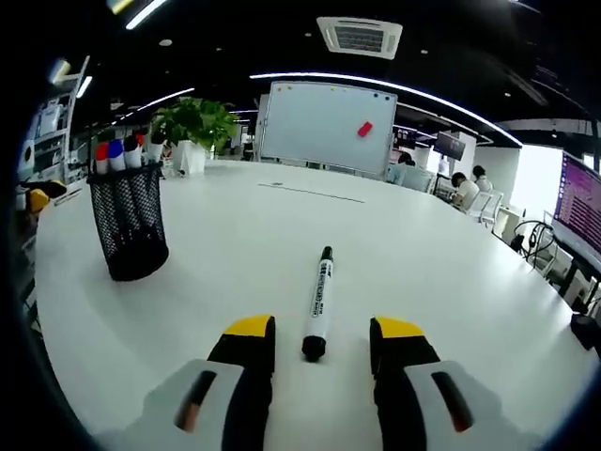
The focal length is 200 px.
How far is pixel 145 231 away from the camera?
0.134 meters

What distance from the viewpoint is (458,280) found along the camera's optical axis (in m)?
0.161

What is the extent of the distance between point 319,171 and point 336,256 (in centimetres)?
58.1

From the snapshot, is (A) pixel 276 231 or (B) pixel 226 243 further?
(A) pixel 276 231

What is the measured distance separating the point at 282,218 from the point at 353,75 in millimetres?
4523

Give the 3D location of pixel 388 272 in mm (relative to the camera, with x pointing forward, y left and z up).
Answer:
(181, -72, -42)

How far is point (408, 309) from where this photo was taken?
0.443 ft

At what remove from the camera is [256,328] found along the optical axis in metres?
0.090

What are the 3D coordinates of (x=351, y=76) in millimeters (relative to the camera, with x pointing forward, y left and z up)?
(3280, -792, 3294)

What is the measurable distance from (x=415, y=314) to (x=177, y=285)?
0.209 m

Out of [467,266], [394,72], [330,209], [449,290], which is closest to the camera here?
[449,290]

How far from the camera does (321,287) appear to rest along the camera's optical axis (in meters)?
0.148

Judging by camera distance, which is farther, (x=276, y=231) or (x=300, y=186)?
(x=300, y=186)

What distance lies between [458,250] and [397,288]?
5.37 inches

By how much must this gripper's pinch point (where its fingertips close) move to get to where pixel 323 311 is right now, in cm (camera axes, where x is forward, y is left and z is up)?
(-0.3, 0.6, 0.0)

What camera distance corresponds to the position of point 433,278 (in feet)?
0.552

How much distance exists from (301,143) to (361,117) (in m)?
0.442

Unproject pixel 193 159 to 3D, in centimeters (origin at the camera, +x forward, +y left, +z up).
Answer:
(62.5, 46.7, 27.0)

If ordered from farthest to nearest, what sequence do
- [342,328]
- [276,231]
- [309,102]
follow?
1. [309,102]
2. [276,231]
3. [342,328]

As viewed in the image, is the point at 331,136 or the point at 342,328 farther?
the point at 331,136

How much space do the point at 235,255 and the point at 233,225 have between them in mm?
83

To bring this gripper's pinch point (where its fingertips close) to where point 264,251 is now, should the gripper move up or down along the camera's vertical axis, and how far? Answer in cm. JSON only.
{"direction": "up", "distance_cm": 3.1}

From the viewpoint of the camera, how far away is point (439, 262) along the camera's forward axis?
193mm

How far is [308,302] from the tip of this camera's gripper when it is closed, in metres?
0.025

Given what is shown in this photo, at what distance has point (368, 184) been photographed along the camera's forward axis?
21.69 inches

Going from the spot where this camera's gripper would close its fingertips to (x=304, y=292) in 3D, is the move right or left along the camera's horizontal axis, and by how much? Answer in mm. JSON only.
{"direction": "left", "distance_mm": 20}

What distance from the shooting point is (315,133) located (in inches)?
48.57
